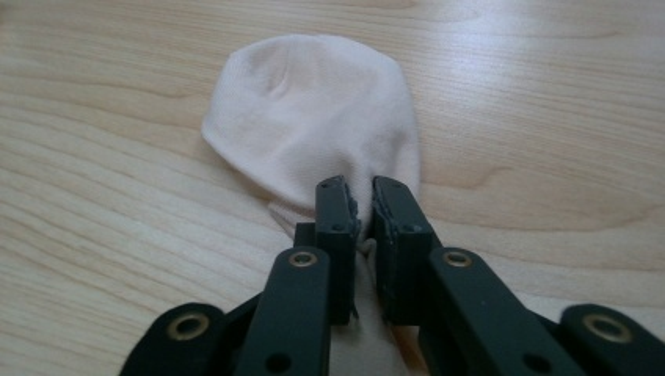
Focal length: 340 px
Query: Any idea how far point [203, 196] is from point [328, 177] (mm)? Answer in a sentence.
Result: The straight-line distance between point [203, 196] and point [328, 177] is 51 millimeters.
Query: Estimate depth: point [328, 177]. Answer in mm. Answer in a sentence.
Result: The distance between the camera and point [328, 177] comes out to 101 millimeters.
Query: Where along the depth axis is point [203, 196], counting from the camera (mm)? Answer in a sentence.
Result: Looking through the camera, point [203, 196] is about 124 millimeters away.
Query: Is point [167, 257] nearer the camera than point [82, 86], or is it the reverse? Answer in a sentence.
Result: In this photo, of point [167, 257] and point [82, 86], the one closer to the camera is point [167, 257].
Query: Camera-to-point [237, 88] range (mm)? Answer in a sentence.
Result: The range from the camera to point [237, 88] is 127 millimeters.
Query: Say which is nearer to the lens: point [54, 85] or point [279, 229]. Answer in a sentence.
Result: Depth-wise, of point [54, 85] and point [279, 229], the nearer is point [279, 229].
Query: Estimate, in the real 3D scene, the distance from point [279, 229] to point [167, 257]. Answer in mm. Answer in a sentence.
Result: The estimated distance from point [167, 257] to point [279, 229] is 40 millimeters.
